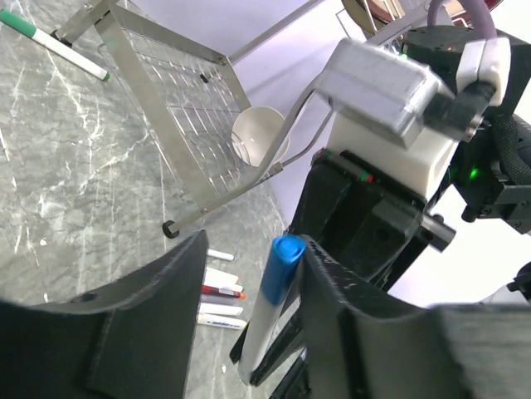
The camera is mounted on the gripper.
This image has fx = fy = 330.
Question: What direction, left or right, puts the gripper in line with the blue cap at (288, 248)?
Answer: right

